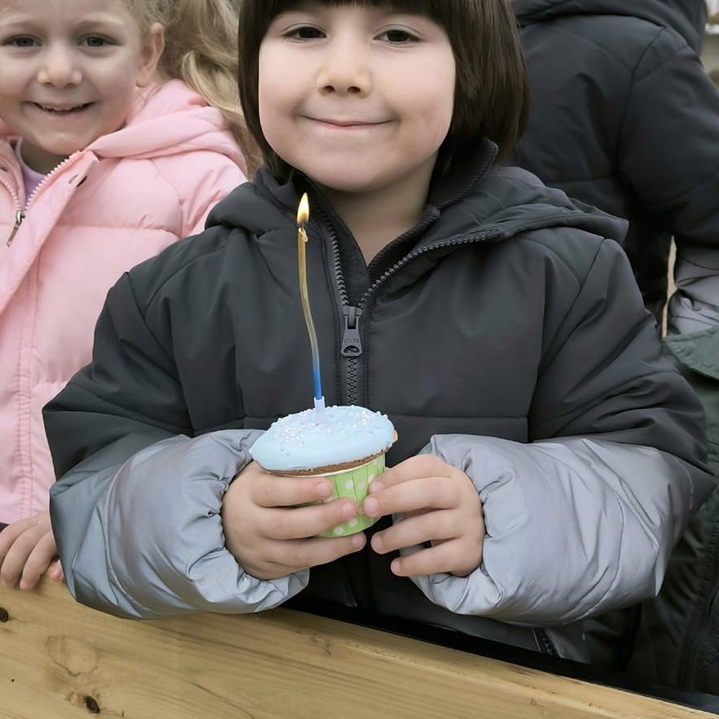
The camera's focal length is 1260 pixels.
Give me the depth of the spot at (120, 168).
Maybe 118 cm.
Give me the depth of the spot at (342, 332).
87 cm or so.
Determine the distance from the cupcake with blue frosting seen at (330, 453) to the spot at (213, 28).
Roughly 78 cm.
